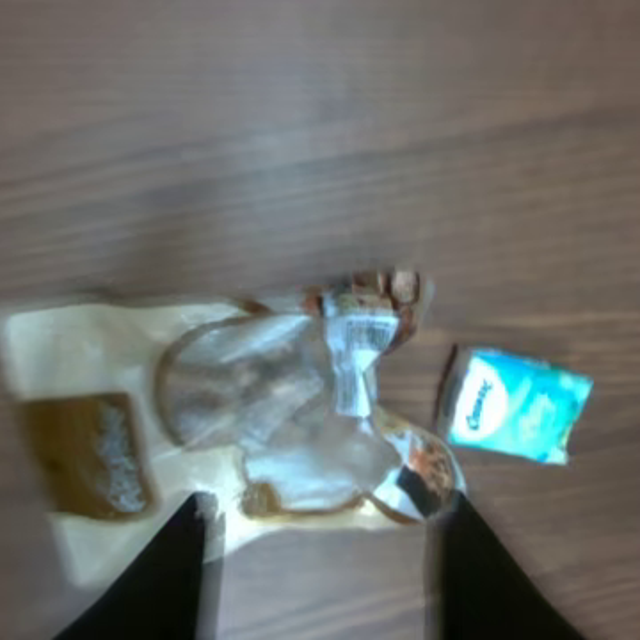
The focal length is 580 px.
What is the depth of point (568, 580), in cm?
37.2
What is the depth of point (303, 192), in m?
0.31
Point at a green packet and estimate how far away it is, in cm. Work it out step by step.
Location: (514, 399)
Edge pixels: (445, 389), (570, 423)
Size in pixels = √((570 − 445)² + (423 − 389)²) = 130 px
Actual size ≈ 7.2 cm
Distance from the camera = focal length × actual size / size in pixels = 580 × 7.2 / 130 = 32.1 cm
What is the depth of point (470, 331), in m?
0.33
